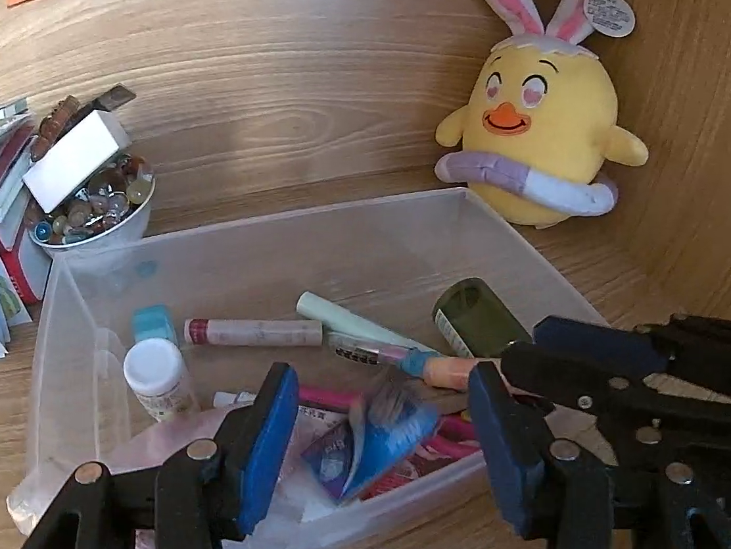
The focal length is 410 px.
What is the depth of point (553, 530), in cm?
6.1
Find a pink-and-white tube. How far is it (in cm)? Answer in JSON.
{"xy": [252, 332], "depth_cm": 22.1}
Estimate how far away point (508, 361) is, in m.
0.144
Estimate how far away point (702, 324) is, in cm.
14.0
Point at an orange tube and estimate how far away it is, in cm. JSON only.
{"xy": [450, 373], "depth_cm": 18.6}
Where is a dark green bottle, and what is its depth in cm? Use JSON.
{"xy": [476, 319], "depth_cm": 22.1}
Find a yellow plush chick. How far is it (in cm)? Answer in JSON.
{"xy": [542, 127], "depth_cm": 29.2}
